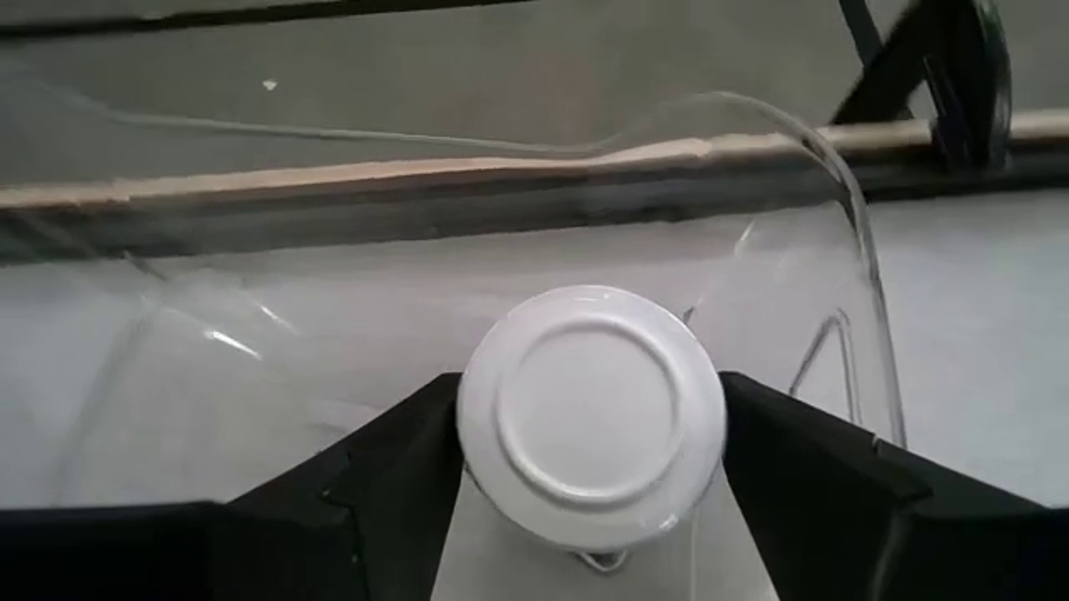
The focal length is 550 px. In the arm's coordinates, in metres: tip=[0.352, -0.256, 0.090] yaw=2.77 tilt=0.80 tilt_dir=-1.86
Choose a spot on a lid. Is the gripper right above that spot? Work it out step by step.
Lid: pixel (592, 424)
Where the gripper would land: (594, 393)
Offset right in the image ~ -0.001 m
Offset up in the image ~ -0.010 m
Image right, in the arm's axes = (cos(yaw), sin(yaw)) = (cos(2.77), sin(2.77)) = (-0.932, 0.363)
Image up, in the arm's axes = (-sin(yaw), cos(yaw)) = (-0.363, -0.932)
Move = offset right * image right + offset up * image up = -0.001 * (-0.932, 0.363) + (-0.010) * (-0.363, -0.932) = (0.005, 0.009) m
Target = tip + move = (0.352, -0.256) + (0.005, 0.009) = (0.357, -0.247) m
Distance to move = sqrt(0.005**2 + 0.009**2) = 0.010 m
Lined up (within 0.02 m)? 0.010 < 0.02, so yes
